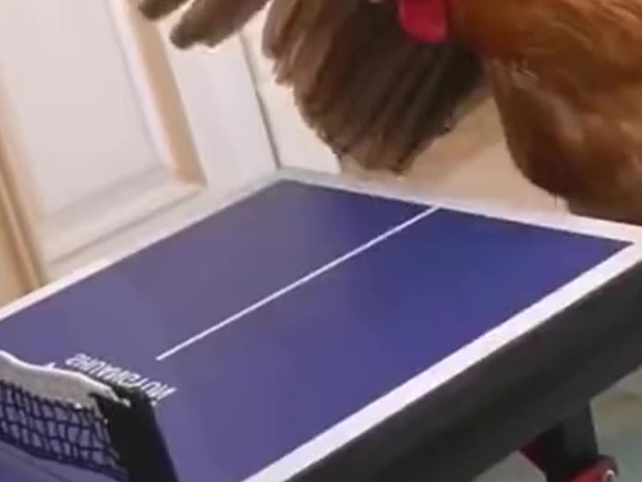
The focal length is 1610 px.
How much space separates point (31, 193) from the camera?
2.03 m

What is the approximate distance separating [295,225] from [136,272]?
14 cm

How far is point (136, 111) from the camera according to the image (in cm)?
213

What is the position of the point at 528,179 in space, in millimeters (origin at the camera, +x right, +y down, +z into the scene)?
(189, -56, 1463)

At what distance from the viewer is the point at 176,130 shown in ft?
7.11

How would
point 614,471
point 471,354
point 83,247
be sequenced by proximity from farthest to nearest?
point 83,247 > point 614,471 > point 471,354

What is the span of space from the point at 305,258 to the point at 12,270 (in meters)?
0.79

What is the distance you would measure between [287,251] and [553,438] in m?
0.28

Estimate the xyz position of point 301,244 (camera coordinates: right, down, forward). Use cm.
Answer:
(-2, 0, 137)

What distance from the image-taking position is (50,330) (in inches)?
52.3

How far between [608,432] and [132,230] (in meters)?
0.78

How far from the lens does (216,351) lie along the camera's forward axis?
1191 mm

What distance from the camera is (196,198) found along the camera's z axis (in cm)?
217

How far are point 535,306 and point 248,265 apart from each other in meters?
0.32

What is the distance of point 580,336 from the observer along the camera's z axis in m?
1.09

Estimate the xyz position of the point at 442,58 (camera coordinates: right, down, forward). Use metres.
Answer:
(0.11, -0.16, 1.46)

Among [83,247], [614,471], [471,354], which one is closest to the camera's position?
[471,354]

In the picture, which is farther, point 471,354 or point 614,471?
point 614,471

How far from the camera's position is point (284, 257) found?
1.35 m

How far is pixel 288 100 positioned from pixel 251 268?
94 cm

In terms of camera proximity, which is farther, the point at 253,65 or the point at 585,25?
the point at 253,65

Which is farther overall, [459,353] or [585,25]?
[585,25]

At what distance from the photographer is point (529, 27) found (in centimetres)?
133
